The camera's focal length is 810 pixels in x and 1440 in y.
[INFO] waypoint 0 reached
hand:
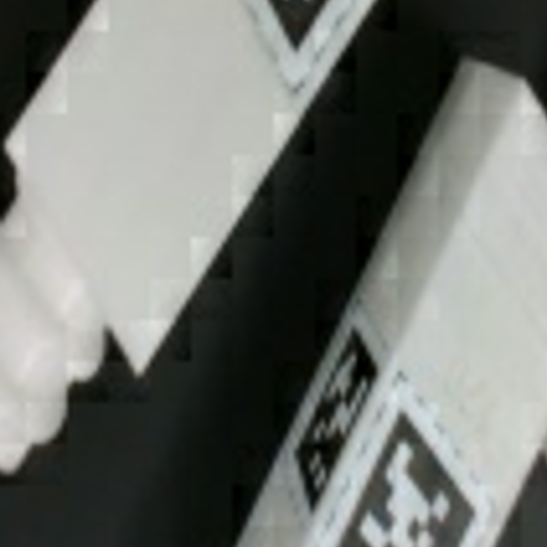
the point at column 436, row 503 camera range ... 15.2 centimeters
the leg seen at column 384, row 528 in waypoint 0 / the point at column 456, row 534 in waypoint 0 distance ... 1.4 centimeters
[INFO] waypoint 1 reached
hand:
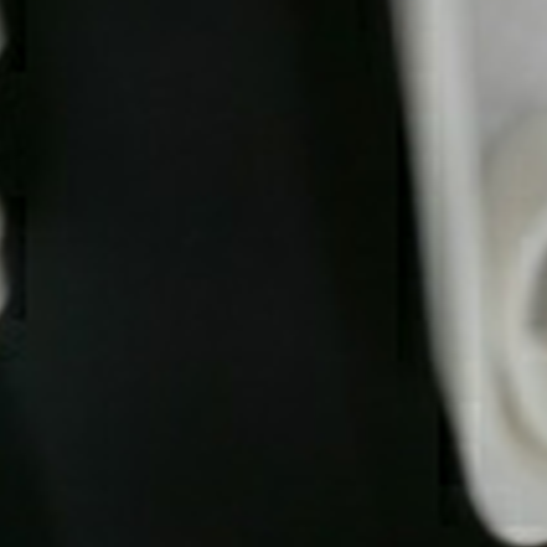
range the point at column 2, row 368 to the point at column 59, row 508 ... 2.2 centimeters
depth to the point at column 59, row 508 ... 18.5 centimeters
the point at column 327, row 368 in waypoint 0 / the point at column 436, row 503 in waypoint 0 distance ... 3.1 centimeters
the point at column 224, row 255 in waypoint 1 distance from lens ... 17.3 centimeters
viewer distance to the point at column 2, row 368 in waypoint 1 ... 17.8 centimeters
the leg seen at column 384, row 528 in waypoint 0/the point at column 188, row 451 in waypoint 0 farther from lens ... the point at column 188, row 451 in waypoint 0
